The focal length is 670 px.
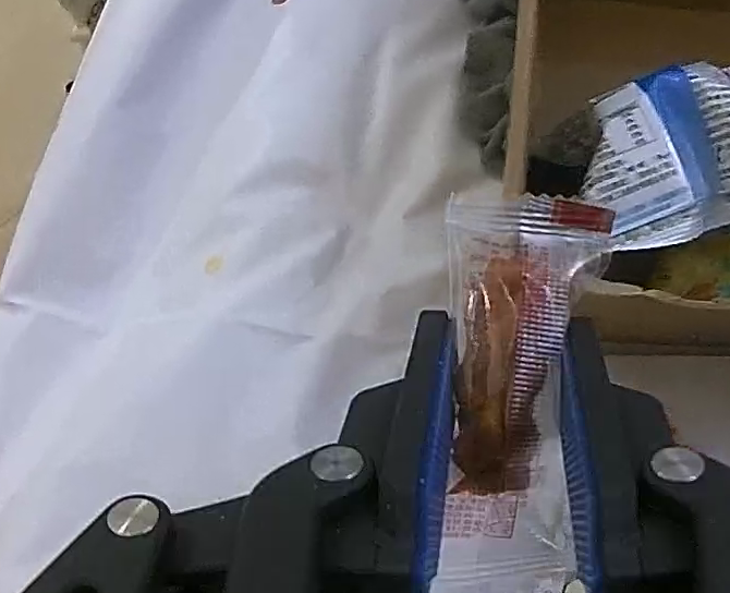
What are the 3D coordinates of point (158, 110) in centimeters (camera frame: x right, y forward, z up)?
(-11.2, 33.4, 9.2)

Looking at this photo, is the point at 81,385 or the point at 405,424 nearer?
the point at 405,424

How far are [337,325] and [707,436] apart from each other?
0.502ft

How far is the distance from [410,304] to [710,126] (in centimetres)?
13.7

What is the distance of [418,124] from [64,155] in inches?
7.29

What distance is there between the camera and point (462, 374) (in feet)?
0.38

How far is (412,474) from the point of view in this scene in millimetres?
83

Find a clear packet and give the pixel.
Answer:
(512, 340)

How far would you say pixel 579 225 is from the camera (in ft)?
0.39

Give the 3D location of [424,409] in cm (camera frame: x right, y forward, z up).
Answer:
(0.8, 9.4, -1.6)

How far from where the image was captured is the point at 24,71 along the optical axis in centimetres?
115.2

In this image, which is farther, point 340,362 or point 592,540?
point 340,362

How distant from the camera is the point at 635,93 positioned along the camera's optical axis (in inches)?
7.95

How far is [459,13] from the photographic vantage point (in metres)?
0.36

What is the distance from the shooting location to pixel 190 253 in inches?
11.89

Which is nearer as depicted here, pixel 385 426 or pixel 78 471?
pixel 385 426

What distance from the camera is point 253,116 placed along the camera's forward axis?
1.092 ft

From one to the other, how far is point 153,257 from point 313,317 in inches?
3.41
